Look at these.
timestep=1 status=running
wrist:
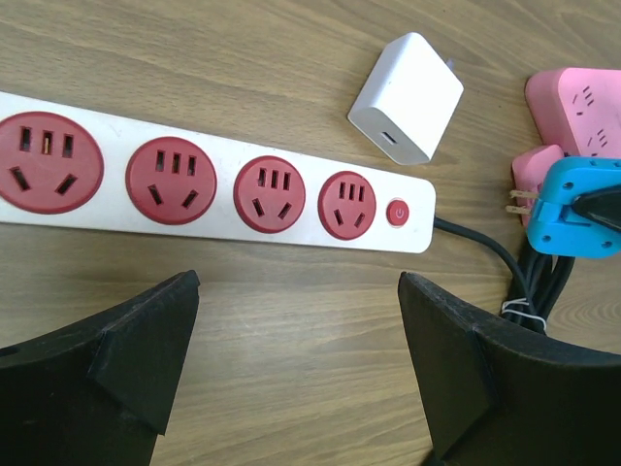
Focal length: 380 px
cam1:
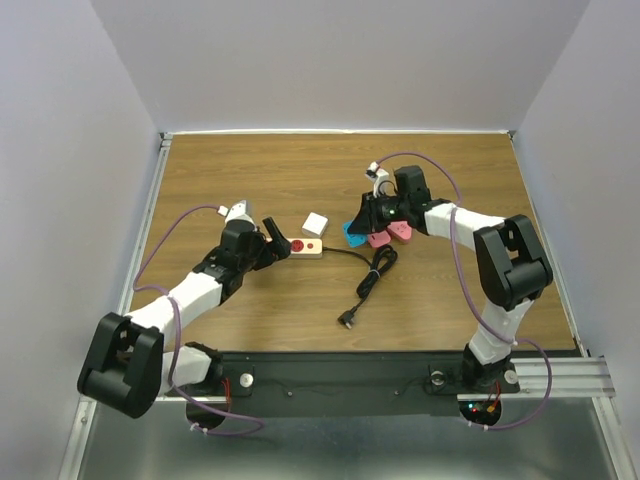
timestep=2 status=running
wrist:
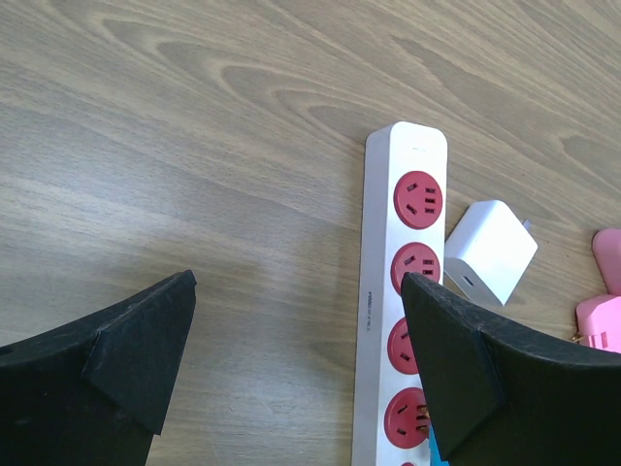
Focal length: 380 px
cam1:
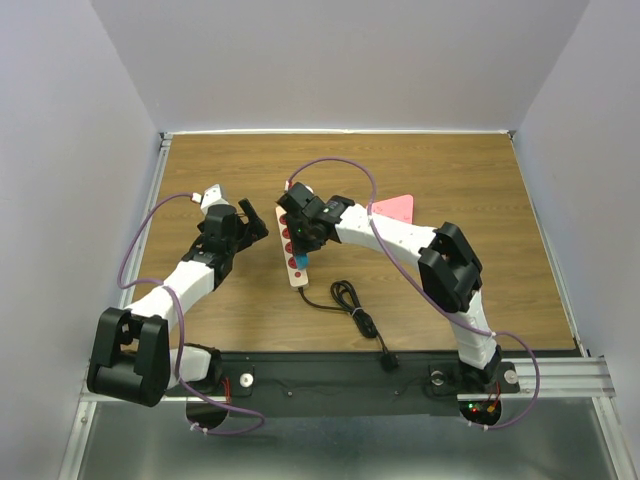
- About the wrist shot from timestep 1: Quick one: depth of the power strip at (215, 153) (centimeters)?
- 16.8 cm
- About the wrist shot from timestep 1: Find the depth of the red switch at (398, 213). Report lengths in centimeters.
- 22.0 cm
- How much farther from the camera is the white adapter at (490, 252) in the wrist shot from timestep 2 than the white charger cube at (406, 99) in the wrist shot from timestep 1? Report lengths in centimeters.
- 4.1 cm
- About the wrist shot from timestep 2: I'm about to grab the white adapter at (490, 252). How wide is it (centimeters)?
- 5.7 cm
